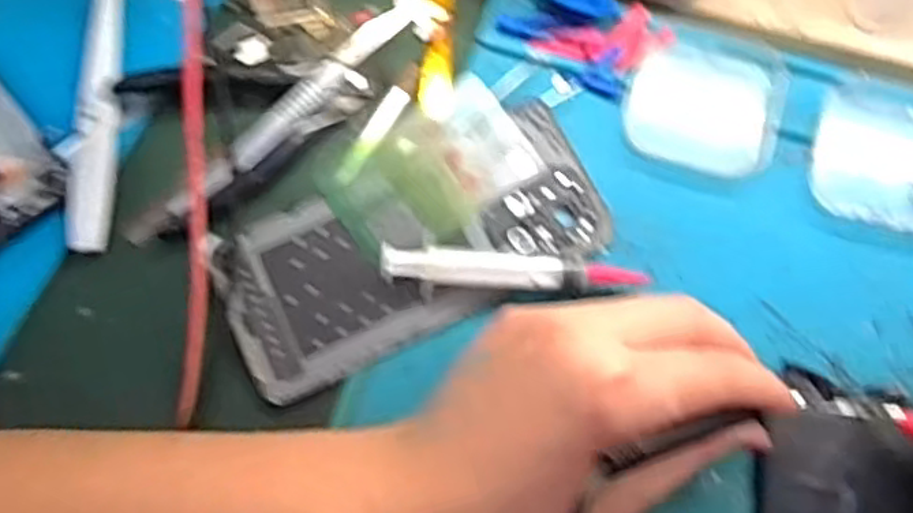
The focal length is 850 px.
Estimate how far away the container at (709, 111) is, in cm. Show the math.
Endpoints: (626, 94), (776, 136)
True size: about 7.0 cm
Size in the image = sqrt((776 - 626)^2 + (136 - 94)^2) = 156 px
Depth = focal length * true size / size in the image = 850 * 7.0 / 156 = 38.1 cm
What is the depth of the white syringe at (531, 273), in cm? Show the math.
Endpoints: (380, 262), (644, 289)
True size: about 10.7 cm
Size in the image = sqrt((644 - 380)^2 + (289 - 262)^2) = 265 px
Depth = focal length * true size / size in the image = 850 * 10.7 / 265 = 34.3 cm
